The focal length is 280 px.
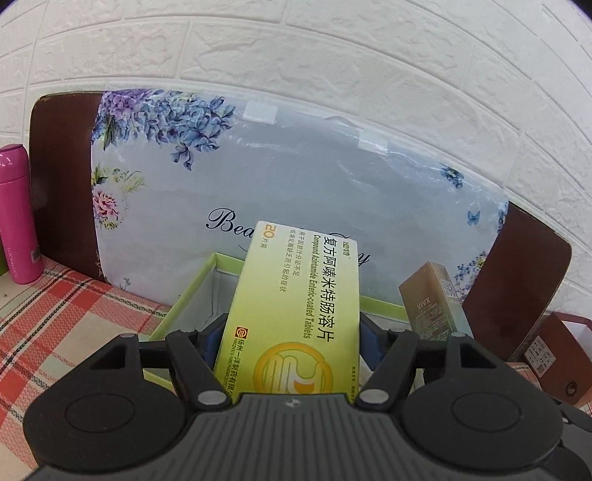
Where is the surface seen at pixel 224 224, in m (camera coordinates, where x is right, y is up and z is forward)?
(-0.069, 0.026, 0.276)

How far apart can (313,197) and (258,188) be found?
0.173 ft

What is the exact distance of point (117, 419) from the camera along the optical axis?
0.04m

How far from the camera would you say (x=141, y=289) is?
0.33 meters

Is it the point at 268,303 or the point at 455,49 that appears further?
the point at 455,49

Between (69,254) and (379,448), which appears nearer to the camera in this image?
(379,448)

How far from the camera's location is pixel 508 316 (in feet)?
1.04

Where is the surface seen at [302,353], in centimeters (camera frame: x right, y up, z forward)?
(0.5, -4.7, 12.0)

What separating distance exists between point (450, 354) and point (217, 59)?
296 mm

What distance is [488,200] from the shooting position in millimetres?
245

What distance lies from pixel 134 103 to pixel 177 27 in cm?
9.5

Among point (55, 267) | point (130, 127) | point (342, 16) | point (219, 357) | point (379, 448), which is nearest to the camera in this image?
point (379, 448)

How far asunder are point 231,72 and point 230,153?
0.287 feet

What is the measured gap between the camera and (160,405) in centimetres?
5.3

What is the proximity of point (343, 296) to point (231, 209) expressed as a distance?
6.58 inches

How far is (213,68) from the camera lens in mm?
224

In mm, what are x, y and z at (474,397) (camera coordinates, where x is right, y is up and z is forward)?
(46, -37, 50)

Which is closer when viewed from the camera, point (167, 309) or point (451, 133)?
point (451, 133)

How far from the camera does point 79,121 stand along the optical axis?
228mm

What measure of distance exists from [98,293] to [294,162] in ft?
0.99

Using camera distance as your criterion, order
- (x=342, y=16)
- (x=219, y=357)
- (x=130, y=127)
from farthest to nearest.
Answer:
1. (x=130, y=127)
2. (x=342, y=16)
3. (x=219, y=357)

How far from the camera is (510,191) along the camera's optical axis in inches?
10.19

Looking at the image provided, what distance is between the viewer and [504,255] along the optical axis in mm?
274
